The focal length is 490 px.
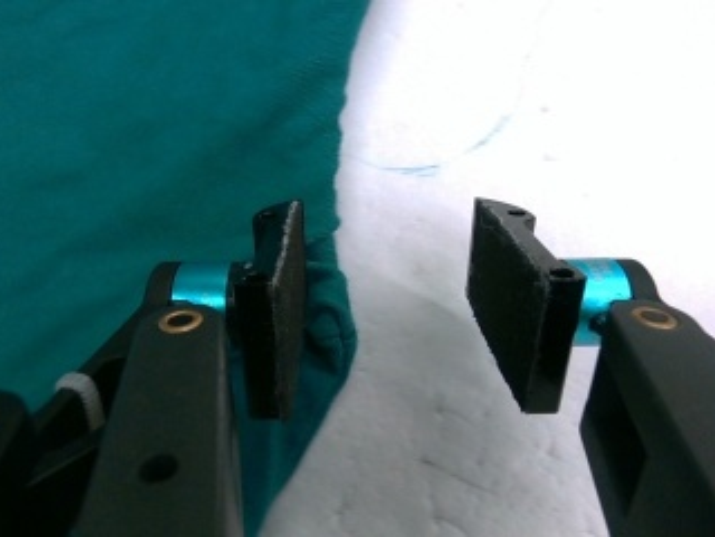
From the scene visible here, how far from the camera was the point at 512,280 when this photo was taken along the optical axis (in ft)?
0.277

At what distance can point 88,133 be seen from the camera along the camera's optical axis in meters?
0.128

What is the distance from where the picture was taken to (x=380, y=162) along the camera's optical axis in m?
0.132

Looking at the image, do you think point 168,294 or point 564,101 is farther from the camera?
point 564,101

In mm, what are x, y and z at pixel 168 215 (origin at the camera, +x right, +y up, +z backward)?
(-46, 13, -116)

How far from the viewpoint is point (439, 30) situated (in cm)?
15.2

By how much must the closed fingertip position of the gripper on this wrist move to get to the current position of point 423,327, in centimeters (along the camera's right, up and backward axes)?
(0.8, -0.5, -0.2)

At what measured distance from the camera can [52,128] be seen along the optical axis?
128 millimetres

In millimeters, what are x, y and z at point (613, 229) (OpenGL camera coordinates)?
(65, 10, -124)

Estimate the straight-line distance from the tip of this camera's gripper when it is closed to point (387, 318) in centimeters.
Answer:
0.4

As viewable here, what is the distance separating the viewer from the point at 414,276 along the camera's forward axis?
119 mm

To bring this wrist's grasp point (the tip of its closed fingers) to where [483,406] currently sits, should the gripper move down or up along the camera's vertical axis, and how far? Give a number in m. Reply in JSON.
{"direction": "down", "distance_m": 0.022}

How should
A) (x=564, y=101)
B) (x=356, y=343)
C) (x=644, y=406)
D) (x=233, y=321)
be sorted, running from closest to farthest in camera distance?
(x=644, y=406) → (x=233, y=321) → (x=356, y=343) → (x=564, y=101)

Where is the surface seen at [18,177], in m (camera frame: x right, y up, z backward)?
(-0.086, 0.023, -0.121)

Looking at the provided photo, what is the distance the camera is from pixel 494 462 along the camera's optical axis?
0.337ft

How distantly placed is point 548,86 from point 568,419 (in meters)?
0.094

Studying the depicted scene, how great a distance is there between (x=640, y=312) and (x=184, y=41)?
13.5 centimetres

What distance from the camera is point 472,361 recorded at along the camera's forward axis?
0.111 meters

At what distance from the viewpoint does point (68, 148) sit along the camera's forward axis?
0.126 metres

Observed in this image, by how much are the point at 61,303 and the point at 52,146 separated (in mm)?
46

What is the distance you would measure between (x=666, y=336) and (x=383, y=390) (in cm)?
5.8

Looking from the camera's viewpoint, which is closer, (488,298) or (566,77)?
(488,298)

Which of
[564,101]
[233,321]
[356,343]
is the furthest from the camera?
[564,101]

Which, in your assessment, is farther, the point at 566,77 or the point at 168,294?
the point at 566,77

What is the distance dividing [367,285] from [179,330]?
0.055 meters

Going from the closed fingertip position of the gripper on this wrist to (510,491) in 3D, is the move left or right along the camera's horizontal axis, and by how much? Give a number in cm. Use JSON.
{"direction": "right", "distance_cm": 2.5}
